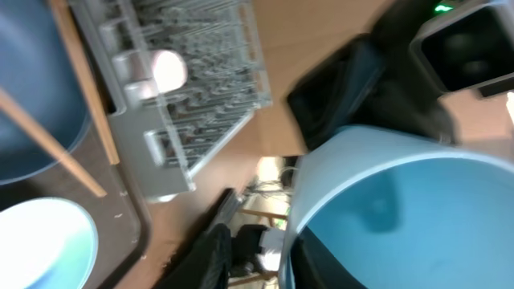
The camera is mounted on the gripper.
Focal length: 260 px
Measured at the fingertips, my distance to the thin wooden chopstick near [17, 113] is 29.0 centimetres.
